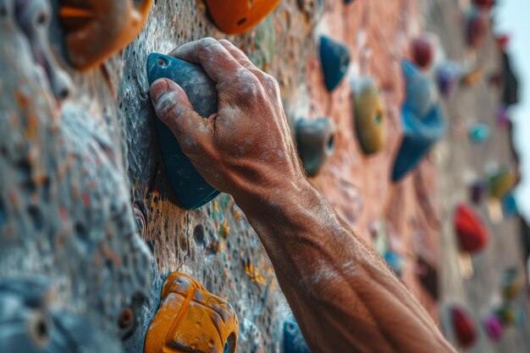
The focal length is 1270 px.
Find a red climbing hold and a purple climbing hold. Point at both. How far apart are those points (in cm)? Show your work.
Red climbing hold: at (470, 229), depth ~ 342.5 cm
Purple climbing hold: at (448, 78), depth ~ 345.5 cm
Gap across the image ~ 41.6 cm
Depth gap = 345.5 - 342.5 = 3.0 cm
Distance = sqrt(gap across the image**2 + depth gap**2) = sqrt(41.6**2 + 3.0**2) = 41.7 cm
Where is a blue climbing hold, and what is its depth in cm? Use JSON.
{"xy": [169, 144], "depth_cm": 149.7}
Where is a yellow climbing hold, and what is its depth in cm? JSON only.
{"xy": [369, 115], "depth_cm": 235.5}
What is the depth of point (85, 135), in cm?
129.5
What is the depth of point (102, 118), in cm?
134.0
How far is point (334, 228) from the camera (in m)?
1.45
